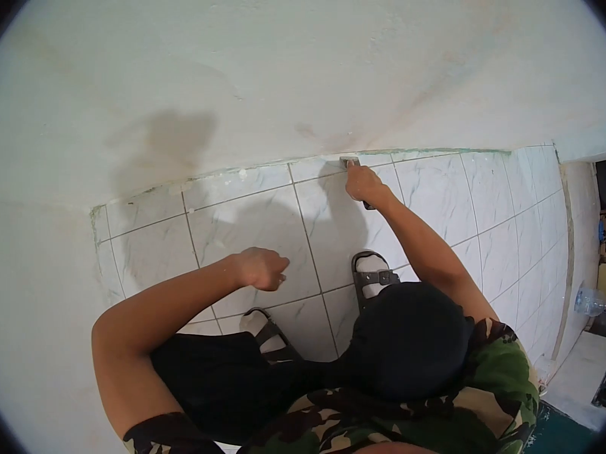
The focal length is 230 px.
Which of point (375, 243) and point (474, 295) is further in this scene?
point (375, 243)

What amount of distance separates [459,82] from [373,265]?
465mm

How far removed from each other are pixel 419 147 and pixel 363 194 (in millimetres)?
363

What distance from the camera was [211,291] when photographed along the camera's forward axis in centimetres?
29.4

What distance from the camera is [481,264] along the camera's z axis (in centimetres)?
65.0

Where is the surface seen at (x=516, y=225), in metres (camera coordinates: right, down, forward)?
(0.909, -0.007, 0.676)

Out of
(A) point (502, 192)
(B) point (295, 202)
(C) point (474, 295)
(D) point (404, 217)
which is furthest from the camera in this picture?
(A) point (502, 192)

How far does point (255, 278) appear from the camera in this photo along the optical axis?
0.358 metres

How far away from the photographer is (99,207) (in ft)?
1.708

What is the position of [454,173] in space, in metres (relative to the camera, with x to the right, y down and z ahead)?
(0.505, -0.179, 0.645)

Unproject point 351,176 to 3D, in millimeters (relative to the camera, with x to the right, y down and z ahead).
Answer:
(105, -109, 490)

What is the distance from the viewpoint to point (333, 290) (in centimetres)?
59.9

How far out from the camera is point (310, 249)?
1.956ft

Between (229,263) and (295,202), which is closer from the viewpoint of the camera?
(229,263)

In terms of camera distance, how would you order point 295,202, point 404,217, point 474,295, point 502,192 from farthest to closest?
1. point 502,192
2. point 295,202
3. point 404,217
4. point 474,295

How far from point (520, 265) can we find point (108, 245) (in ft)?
5.178

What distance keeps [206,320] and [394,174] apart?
26.46 inches

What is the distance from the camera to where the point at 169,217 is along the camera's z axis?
55.8 centimetres

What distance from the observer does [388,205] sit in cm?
40.5

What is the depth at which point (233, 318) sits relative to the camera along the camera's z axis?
571 millimetres

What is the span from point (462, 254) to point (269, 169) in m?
0.667

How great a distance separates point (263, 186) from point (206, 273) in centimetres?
33.0

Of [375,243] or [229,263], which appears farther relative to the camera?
[375,243]
